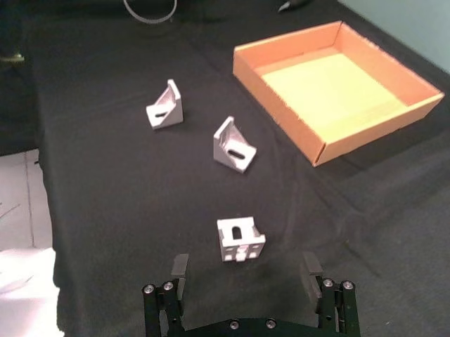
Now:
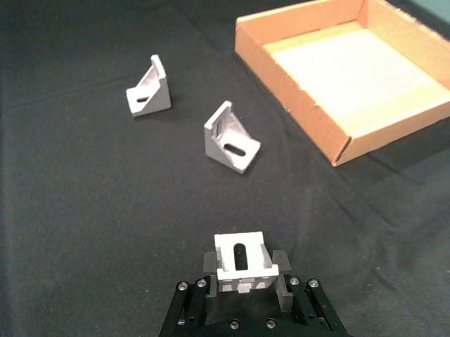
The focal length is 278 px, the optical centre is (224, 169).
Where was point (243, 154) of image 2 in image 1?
[243, 157]
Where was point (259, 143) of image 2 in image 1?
[255, 149]
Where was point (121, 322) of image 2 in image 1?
[157, 283]
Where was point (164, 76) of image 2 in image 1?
[179, 97]
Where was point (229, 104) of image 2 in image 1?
[232, 118]
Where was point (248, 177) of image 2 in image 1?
[247, 175]
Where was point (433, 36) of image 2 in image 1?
[392, 61]
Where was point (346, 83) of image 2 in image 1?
[325, 99]
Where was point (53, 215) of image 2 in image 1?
[96, 206]
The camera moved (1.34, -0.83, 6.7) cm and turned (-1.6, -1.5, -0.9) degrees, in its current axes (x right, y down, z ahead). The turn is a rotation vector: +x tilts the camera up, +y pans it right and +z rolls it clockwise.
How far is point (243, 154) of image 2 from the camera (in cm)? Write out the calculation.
Same point in image 1: (243, 157)
Lens distortion: small
Without the rotation = (243, 157) rotated by (1.6, 1.5, 0.9) degrees = (251, 150)
Parallax in x = 251 - 243 = 8 px, too small to triangulate
Estimated depth: about 25.7 cm
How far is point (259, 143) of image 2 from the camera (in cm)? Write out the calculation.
Same point in image 1: (255, 149)
Lens distortion: small
Without the rotation = (255, 149) rotated by (1.6, 1.5, 0.9) degrees = (263, 142)
Parallax in x = 263 - 259 = 4 px, too small to triangulate
Estimated depth: about 25.8 cm
